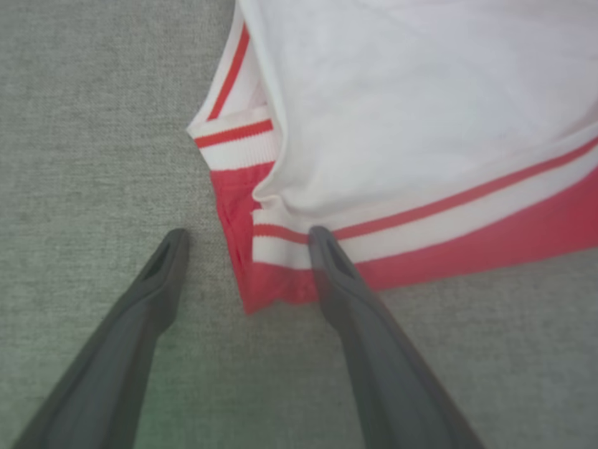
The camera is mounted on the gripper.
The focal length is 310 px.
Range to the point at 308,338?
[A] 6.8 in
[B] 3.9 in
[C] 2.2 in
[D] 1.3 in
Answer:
B
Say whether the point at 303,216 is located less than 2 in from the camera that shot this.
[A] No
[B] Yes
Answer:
A
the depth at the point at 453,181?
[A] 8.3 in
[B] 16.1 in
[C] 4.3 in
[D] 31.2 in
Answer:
C
